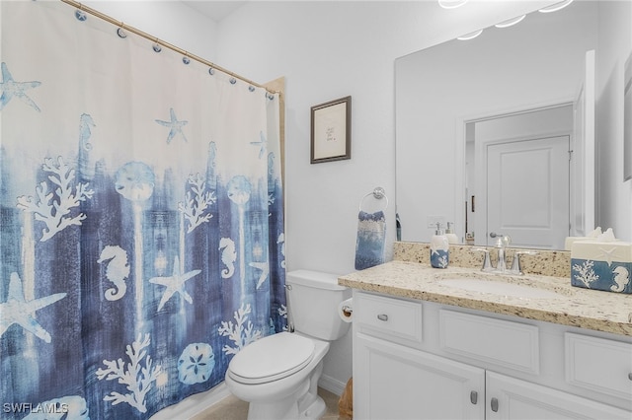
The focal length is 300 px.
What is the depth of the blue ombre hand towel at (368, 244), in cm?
164.0
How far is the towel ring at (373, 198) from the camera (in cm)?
171.5
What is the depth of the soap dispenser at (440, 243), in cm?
142.7
